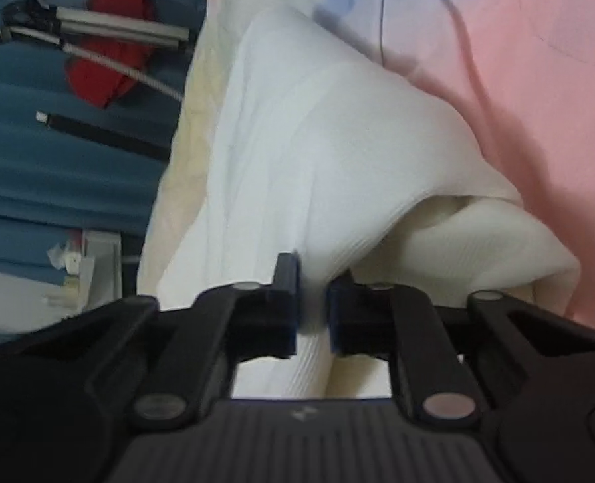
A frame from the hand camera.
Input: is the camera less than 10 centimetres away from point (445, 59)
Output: no
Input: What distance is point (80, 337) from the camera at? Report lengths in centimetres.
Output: approximately 7.7 centimetres
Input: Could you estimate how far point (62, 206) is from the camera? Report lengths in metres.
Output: approximately 1.948 metres
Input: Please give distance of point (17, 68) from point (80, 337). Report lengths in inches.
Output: approximately 70.9 inches
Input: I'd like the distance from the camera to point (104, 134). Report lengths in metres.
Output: approximately 1.299 metres
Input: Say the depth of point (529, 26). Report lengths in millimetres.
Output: approximately 159 millimetres
